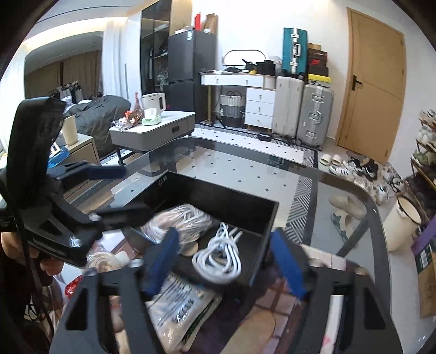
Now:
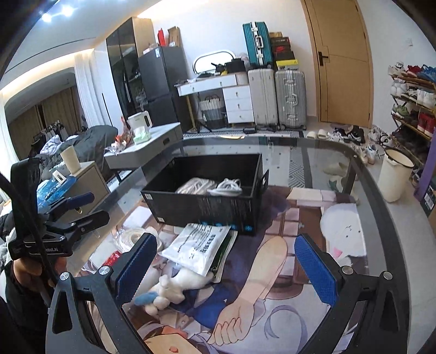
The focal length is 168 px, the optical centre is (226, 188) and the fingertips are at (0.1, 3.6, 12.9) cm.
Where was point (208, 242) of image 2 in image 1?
[183, 310]
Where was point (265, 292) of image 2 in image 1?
out of view
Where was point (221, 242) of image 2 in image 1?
[197, 315]
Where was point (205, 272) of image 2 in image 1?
[173, 346]
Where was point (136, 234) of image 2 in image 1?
[104, 262]
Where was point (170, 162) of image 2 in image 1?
[161, 177]
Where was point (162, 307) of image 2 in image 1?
out of view
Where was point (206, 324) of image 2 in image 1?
out of view
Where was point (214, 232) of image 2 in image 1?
[193, 296]
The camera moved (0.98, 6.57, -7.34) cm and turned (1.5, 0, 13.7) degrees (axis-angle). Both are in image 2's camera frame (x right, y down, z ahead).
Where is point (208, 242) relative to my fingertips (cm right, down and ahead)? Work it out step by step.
In image 1: (183, 310)
Lens distortion: too large to triangulate
Depth by eye ≈ 20.1 cm
Right of the camera ≈ -2.2 cm
Down from the camera ≈ 6.7 cm
From the fingertips = (right, down, depth) - fingertips = (-2.2, 6.7, 20.1) - (0.1, 3.6, 12.9) = (-2.3, 3.1, 7.2) cm
Between the fingers? no
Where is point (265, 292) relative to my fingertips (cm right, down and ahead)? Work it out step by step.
In image 1: out of view, so can't triangulate
Depth by eye ≈ 16.2 cm
Right of the camera ≈ 4.5 cm
Down from the camera ≈ 11.9 cm
From the fingertips = (right, down, depth) - fingertips = (4.5, 11.9, 16.2) - (0.1, 3.6, 12.9) = (4.4, 8.3, 3.3) cm
Between the fingers? no
